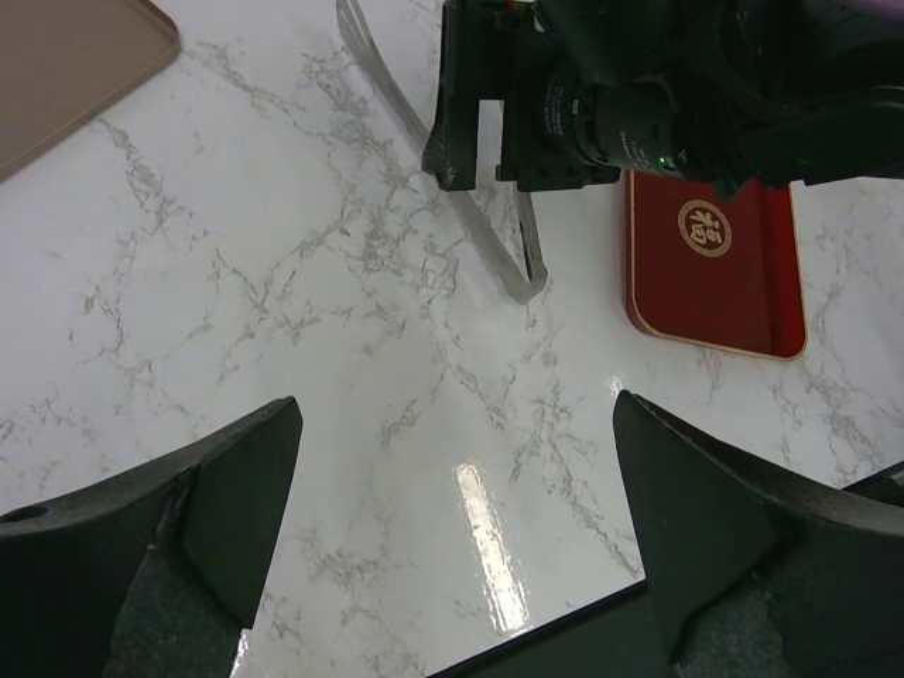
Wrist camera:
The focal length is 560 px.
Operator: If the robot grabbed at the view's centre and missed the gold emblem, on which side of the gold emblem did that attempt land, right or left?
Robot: left
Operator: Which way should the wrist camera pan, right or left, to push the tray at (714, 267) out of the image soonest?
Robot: left
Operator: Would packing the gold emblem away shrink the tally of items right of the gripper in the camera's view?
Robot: yes
